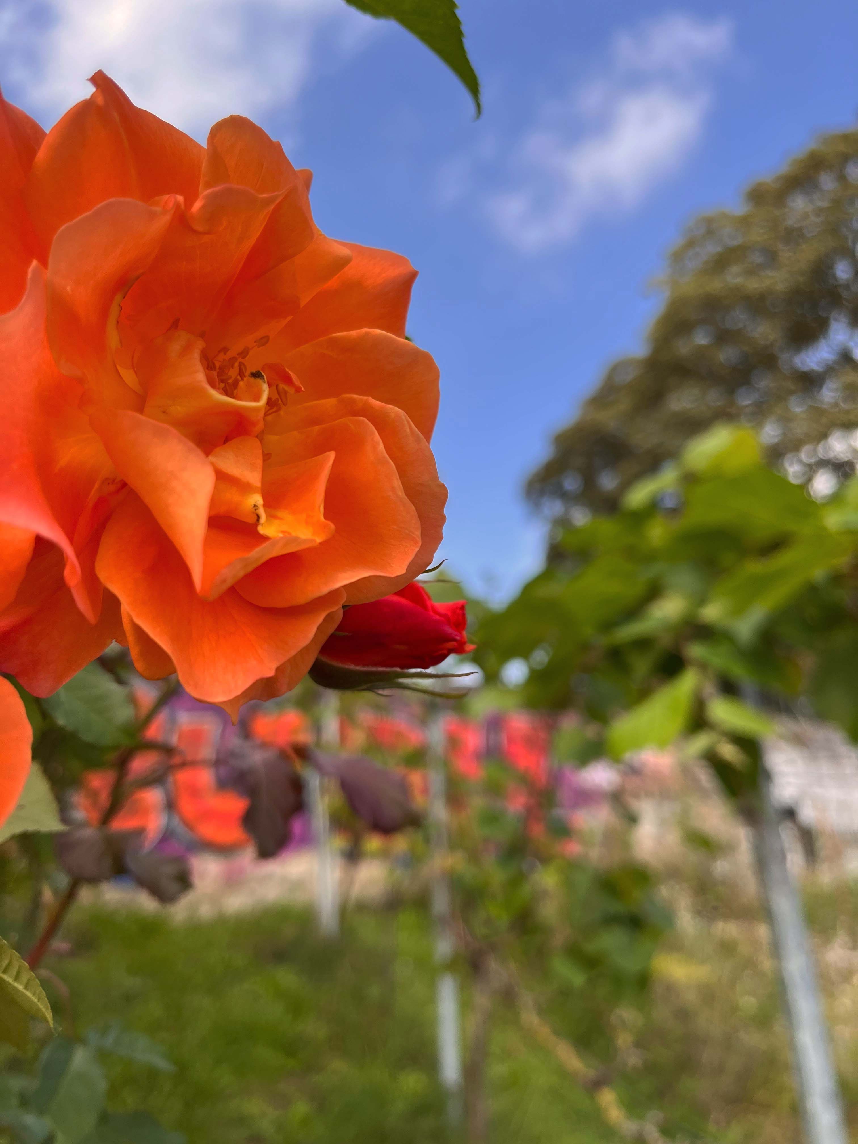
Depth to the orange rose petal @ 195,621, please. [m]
0.207
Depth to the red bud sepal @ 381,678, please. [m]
0.224
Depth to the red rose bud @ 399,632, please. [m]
0.226
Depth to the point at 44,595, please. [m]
0.206
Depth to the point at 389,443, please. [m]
0.225
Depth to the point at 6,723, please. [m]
0.190
